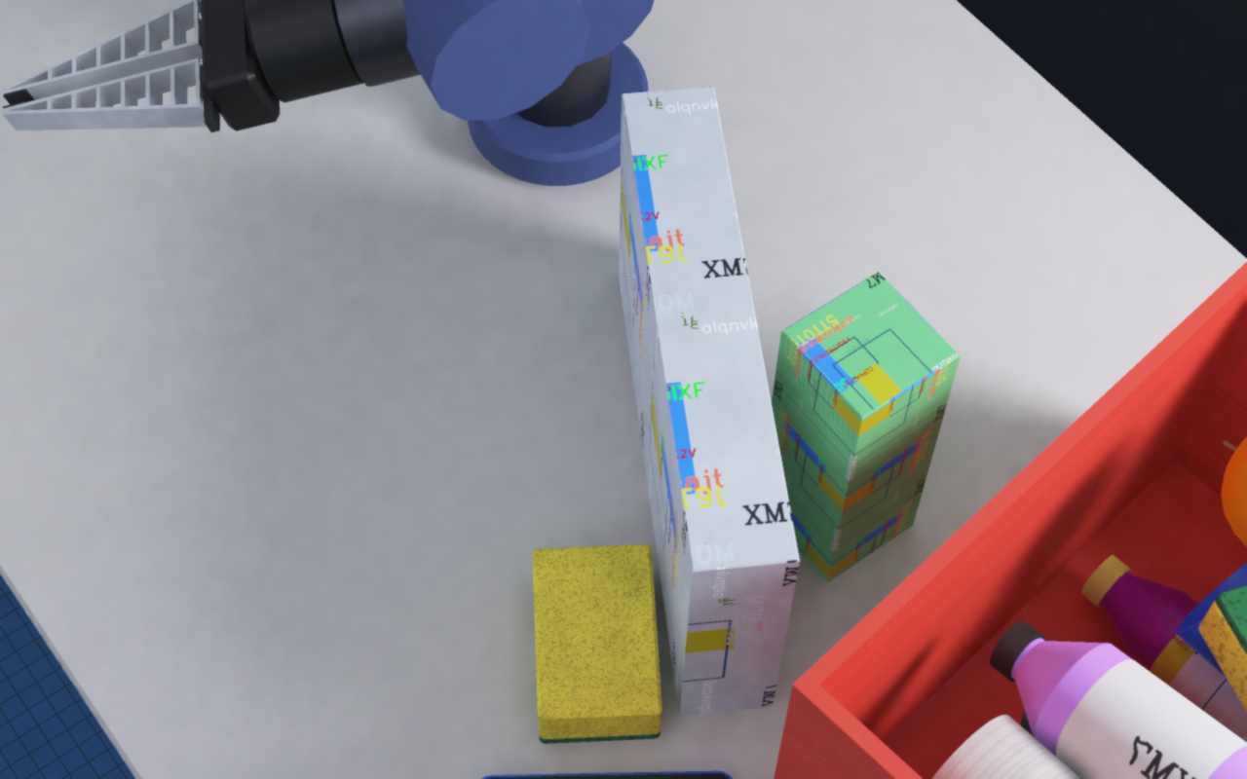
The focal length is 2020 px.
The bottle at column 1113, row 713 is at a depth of 1.005 m.
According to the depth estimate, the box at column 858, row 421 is 1.079 m from the camera.
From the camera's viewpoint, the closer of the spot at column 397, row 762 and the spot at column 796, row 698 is the spot at column 796, row 698.
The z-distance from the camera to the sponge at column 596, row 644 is 1.173 m.
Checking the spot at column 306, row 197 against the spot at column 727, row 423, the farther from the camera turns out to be the spot at column 306, row 197.
